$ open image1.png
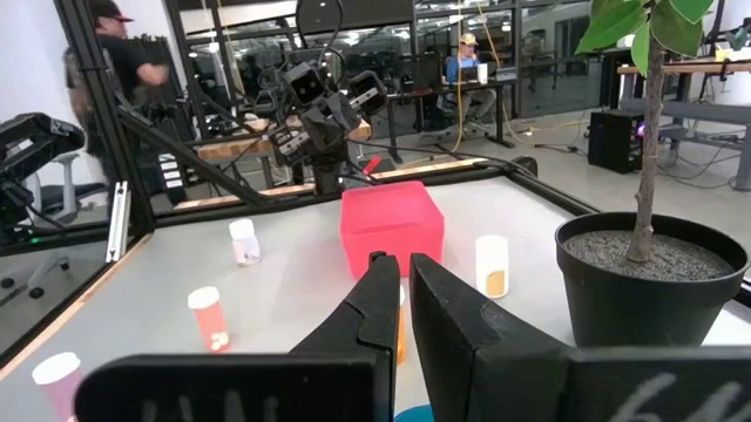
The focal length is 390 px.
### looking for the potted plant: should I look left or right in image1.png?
right

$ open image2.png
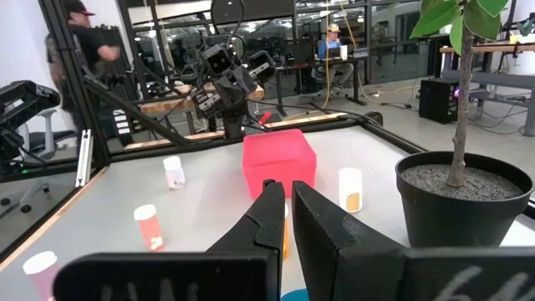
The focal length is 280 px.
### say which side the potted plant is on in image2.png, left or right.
right

